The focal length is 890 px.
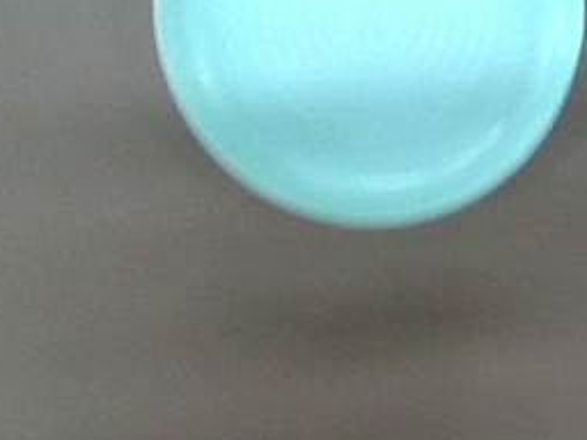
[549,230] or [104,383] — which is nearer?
[549,230]

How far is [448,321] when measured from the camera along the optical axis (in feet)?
1.434

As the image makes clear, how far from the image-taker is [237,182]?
0.425m

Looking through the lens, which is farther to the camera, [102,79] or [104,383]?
[104,383]

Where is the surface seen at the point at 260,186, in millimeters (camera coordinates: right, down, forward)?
(-14, -15, 421)

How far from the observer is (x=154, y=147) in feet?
1.389

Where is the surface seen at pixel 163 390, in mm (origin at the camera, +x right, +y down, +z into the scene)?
(-65, 87, 461)

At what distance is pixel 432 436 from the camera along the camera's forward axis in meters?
0.456

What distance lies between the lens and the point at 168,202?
1.415 feet

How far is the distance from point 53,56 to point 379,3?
146mm

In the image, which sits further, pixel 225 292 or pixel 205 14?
pixel 225 292

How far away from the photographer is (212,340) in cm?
45.1

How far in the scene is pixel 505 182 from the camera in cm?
41.4

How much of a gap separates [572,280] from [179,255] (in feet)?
0.629

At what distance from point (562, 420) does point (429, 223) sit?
12.9 cm

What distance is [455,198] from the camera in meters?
0.413

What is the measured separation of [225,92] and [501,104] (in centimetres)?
12.5

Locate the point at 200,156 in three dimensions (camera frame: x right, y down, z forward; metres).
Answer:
(-0.042, -0.029, 0.424)

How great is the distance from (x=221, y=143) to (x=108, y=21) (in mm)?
71

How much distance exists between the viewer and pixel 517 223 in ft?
1.378
